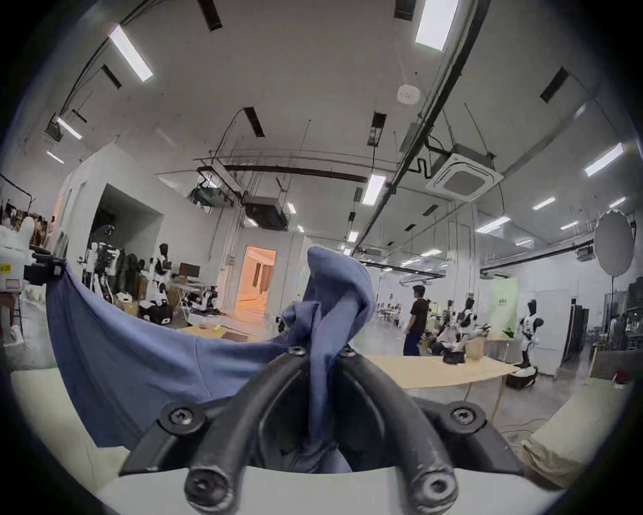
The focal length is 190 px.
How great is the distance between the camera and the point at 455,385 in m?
1.003

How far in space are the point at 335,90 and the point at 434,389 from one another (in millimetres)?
3377

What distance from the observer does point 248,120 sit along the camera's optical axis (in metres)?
2.543

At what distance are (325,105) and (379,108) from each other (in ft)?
2.554

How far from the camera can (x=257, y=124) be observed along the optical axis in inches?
104.14

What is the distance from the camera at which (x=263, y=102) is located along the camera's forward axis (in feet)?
7.098

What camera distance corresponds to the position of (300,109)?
2.284 metres

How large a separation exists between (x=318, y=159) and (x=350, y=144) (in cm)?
72.4

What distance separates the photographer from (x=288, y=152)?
3.288m

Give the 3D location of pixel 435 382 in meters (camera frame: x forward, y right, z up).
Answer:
(1.121, 0.899, -0.980)

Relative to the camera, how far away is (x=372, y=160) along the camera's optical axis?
3131 mm

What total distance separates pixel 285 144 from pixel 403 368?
3797mm

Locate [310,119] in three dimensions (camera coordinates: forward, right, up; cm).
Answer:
(248.0, -16.5, 216.1)

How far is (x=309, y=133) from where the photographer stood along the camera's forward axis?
9.087 ft

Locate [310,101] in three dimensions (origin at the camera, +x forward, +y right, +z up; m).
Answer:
(2.116, -0.155, 2.235)

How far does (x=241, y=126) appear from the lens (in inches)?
105.07
